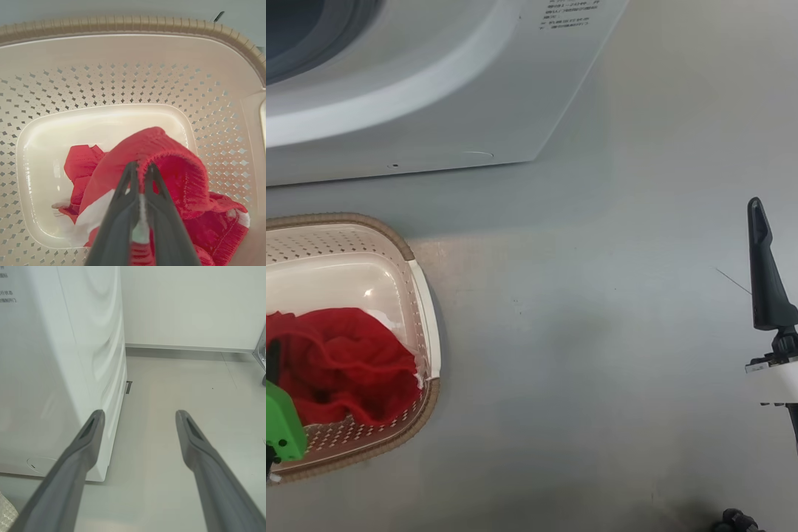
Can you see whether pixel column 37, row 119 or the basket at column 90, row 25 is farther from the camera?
Pixel column 37, row 119 is further.
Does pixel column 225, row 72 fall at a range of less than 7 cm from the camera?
no
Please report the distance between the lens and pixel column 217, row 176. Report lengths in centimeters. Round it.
Somewhere near 23 cm.
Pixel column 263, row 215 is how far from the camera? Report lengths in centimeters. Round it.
Looks like 17 cm.
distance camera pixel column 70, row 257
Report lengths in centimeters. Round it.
Close to 23 cm.
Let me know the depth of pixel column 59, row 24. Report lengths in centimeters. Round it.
It's 14 cm away.
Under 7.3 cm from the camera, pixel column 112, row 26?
no
